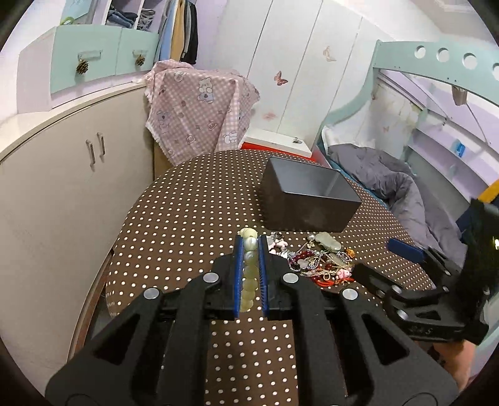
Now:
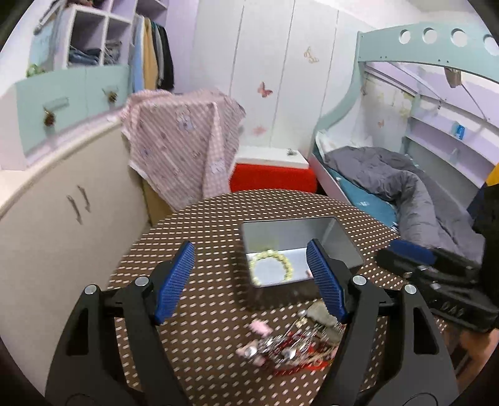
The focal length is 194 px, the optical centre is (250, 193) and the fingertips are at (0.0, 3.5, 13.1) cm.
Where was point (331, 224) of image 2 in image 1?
[336, 177]
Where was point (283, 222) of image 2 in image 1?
[300, 165]
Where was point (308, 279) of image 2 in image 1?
[323, 198]
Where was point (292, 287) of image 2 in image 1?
[304, 212]
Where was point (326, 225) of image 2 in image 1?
[331, 178]
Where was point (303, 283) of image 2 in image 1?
[317, 202]
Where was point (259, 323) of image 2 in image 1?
[277, 239]
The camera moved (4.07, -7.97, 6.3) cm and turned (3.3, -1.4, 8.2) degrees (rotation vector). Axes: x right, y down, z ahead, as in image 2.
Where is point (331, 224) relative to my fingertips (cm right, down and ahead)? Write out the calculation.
Match in image 1: (336, 177)
Lens distortion: too large to triangulate
Depth by eye ≈ 26.8 cm
Right of the camera ≈ 12.1 cm
Down from the camera ≈ 4.7 cm
From the fingertips = (right, down, depth) - fingertips = (12.1, 4.7, 26.8) - (0.0, 3.5, 13.1) = (12.1, 1.2, 13.7) cm
Between the fingers? no
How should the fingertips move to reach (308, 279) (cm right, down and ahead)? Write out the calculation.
Match in image 1: (323, 198)
Lens distortion: too large to triangulate
Depth by eye ≈ 17.2 cm
Right of the camera ≈ 5.7 cm
Down from the camera ≈ 8.5 cm
From the fingertips = (right, down, depth) - fingertips = (5.7, 8.5, 17.2) - (0.0, 3.5, 13.1) = (5.7, 5.0, 4.1) cm
Between the fingers? no
